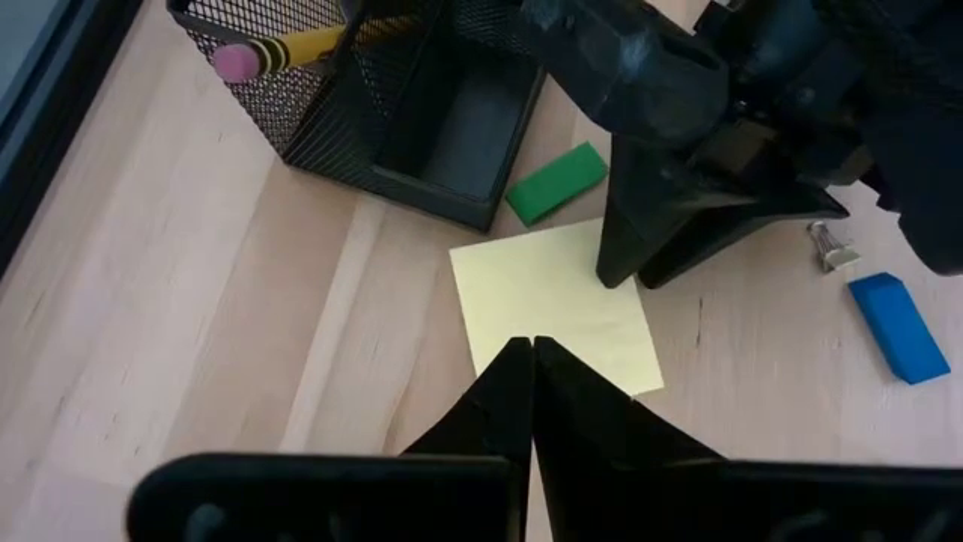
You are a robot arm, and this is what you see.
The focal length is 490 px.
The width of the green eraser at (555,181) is 2 cm.
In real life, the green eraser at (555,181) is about 5 cm long.
